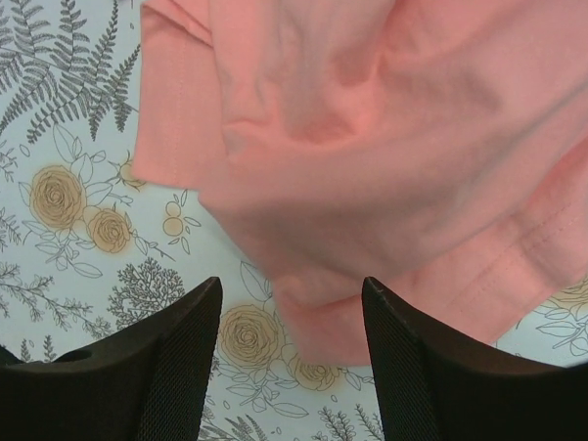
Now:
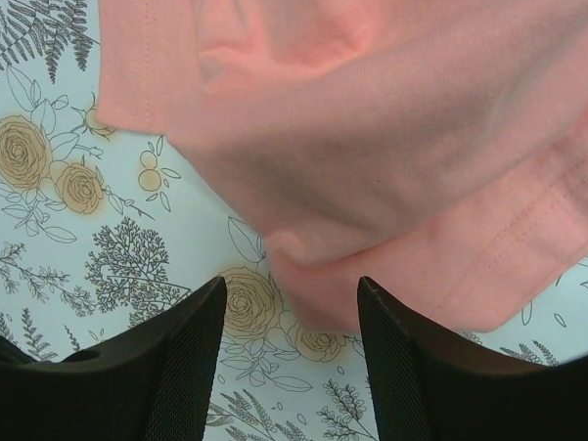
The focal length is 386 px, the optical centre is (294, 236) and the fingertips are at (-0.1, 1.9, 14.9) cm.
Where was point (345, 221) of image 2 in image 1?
[342, 271]
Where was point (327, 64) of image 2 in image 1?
[330, 142]
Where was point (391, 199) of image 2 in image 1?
[380, 256]
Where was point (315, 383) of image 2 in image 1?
[311, 410]
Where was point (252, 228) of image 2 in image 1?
[262, 272]
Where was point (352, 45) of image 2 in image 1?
[352, 131]
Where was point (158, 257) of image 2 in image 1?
[175, 294]
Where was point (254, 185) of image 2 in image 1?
[266, 238]
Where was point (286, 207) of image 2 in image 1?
[292, 257]
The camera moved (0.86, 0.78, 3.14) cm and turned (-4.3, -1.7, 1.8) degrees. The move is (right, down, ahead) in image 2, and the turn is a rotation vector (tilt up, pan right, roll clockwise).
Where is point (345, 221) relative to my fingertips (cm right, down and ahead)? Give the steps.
Same point in image 1: (342, 271)
Lens distortion: small
With the camera's turn undone = (342, 271) rotated by (4.3, 1.7, -1.8) degrees = (354, 240)
Parallax in y = 240 − 221 = 19 px
Pixels from centre = 240 − 236 = 4 px
Depth = (focal length × move down − pixels from centre × move ahead) ÷ parallax = (386 × 0.78 − 4 × 3.14) ÷ 19 = (301.08 − 12.56) ÷ 19 = 288.52 ÷ 19 = 15.2 cm
Right of the camera = (x − centre x) × depth ÷ focal length = (345 − 294) × 15.2 ÷ 386 = 2.0 cm
Down from the camera = (y − centre y) × depth ÷ focal length = (221 − 236) × 15.2 ÷ 386 = -0.6 cm
Offset = (right, down, depth) − fingertips = (2.0, -0.6, 15.2) − (-0.1, 1.9, 14.9) = (2.1, -2.5, 0.3) cm
Between the fingers? no
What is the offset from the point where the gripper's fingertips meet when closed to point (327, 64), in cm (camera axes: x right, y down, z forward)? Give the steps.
Same point in image 1: (330, 142)
Lens distortion: small
With the camera's turn undone = (330, 142) rotated by (4.3, 1.7, -1.8) degrees = (339, 109)
Parallax in y = 109 − 64 = 45 px
Pixels from centre = 109 − 236 = -127 px
Depth = (focal length × move down − pixels from centre × move ahead) ÷ parallax = (386 × 0.78 − (-127) × 3.14) ÷ 45 = (301.08 − (-398.78)) ÷ 45 = 699.86 ÷ 45 = 15.6 cm
Right of the camera = (x − centre x) × depth ÷ focal length = (327 − 294) × 15.6 ÷ 386 = 1.3 cm
Down from the camera = (y − centre y) × depth ÷ focal length = (64 − 236) × 15.6 ÷ 386 = -7.0 cm
Offset = (right, down, depth) − fingertips = (1.3, -7.0, 15.6) − (-0.1, 1.9, 14.9) = (1.4, -8.9, 0.7) cm
Between the fingers? no
